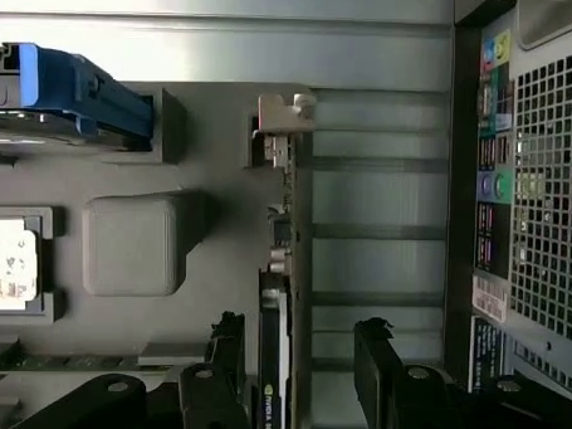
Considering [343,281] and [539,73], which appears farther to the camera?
[343,281]

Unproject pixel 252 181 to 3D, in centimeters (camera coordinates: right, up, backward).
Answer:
(-2.0, 1.9, -28.4)

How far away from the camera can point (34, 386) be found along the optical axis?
0.286 m

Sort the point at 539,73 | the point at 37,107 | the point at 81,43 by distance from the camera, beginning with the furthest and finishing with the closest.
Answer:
the point at 81,43
the point at 539,73
the point at 37,107

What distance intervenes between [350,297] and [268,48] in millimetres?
153

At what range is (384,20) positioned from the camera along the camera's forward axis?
282 mm

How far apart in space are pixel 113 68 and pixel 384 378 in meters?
0.238

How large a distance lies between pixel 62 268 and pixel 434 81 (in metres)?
0.241

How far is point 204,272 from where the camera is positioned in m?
0.287

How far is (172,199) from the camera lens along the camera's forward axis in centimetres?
14.9

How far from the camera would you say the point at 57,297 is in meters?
0.277

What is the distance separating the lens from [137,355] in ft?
0.939

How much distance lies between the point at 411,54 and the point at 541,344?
167 mm

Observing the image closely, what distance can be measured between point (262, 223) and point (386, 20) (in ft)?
0.452

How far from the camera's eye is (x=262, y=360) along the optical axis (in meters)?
0.215

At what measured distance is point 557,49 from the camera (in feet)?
0.661

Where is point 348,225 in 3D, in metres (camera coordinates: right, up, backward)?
(0.037, -0.006, -0.293)

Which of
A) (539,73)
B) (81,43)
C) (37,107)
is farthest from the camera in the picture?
(81,43)

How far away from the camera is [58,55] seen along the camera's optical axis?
126 mm

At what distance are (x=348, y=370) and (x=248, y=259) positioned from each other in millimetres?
90

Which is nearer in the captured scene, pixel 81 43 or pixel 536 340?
pixel 536 340

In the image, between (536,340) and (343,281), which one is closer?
(536,340)

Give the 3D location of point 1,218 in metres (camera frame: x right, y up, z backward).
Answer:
(-0.156, -0.002, -0.266)
